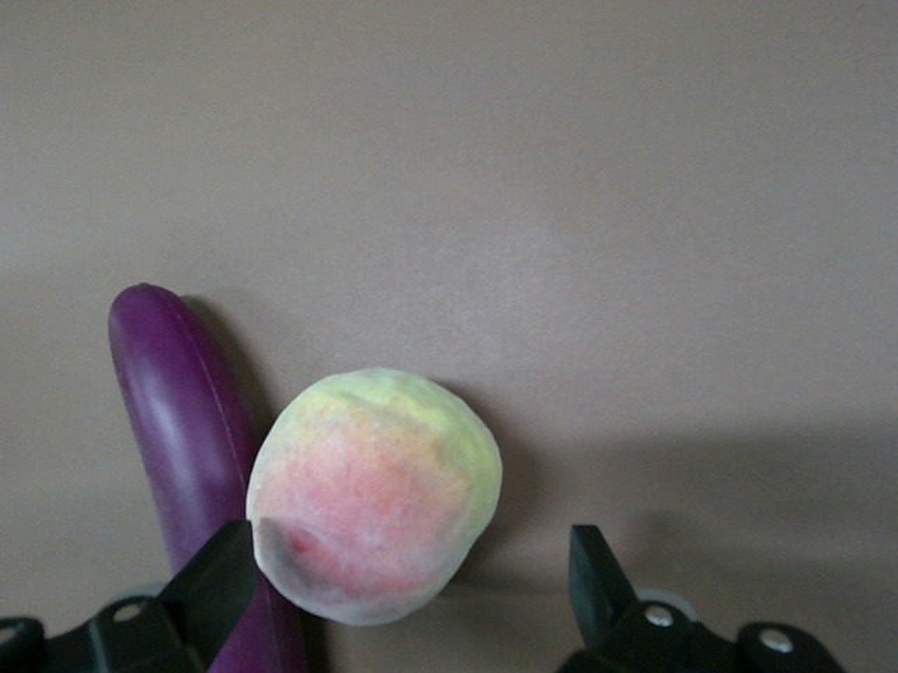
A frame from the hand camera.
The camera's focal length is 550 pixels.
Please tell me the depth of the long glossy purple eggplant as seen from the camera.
7.6 inches.
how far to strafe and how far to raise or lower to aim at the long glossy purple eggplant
3.3 inches left, 1.2 inches up.
